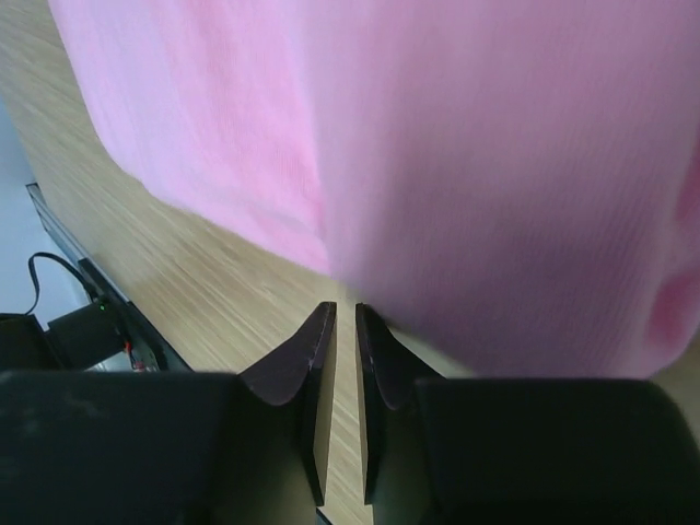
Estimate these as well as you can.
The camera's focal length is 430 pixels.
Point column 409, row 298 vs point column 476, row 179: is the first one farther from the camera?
yep
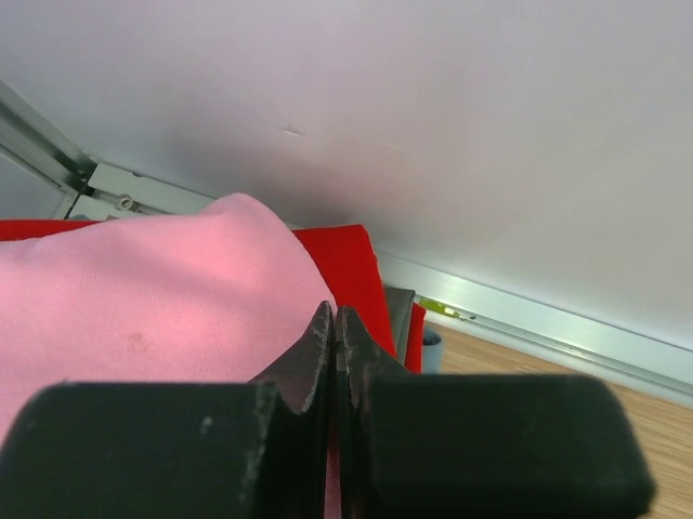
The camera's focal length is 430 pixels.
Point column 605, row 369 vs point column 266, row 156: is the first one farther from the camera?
yep
